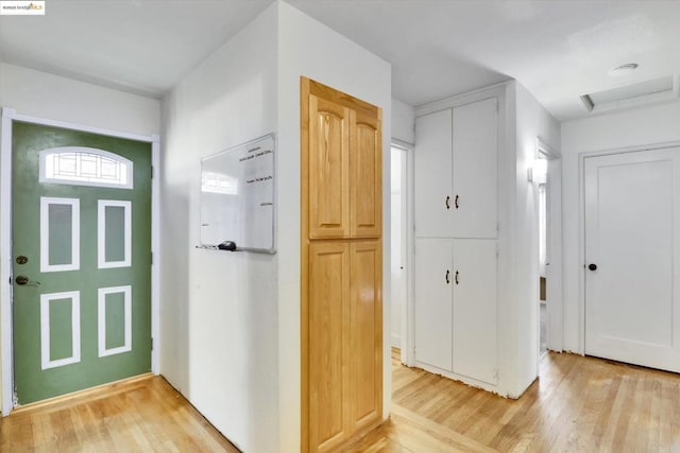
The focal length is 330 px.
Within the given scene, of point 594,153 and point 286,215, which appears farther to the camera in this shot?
point 594,153

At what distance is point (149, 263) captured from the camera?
315 centimetres

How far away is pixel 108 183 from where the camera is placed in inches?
116

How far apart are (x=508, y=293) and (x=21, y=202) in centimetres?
389

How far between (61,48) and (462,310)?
3670 millimetres

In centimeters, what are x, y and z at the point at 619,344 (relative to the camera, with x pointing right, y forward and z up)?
(292, 346, -123)

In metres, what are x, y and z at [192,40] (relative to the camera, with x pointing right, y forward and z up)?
(-0.96, 2.17, 1.21)

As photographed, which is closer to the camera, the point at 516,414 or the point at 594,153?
the point at 516,414

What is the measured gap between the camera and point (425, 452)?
208cm

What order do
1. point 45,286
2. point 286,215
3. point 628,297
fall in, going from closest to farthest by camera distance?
point 286,215, point 45,286, point 628,297

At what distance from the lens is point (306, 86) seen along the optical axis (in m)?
1.89

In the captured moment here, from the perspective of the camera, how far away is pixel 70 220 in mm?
2746

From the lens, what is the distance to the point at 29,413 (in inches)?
97.6

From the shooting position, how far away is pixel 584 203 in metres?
3.69

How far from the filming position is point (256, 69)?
1927mm

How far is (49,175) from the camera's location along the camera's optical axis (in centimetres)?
266

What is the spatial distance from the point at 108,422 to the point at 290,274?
1.89 m

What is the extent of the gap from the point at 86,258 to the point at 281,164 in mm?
2190

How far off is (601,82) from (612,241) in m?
1.70

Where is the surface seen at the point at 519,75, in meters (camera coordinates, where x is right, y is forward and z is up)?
(1.43, 2.66, 1.21)

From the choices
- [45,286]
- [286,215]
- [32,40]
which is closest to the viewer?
[286,215]

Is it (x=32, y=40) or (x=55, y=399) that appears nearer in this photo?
(x=32, y=40)

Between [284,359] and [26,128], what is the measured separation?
8.86 ft
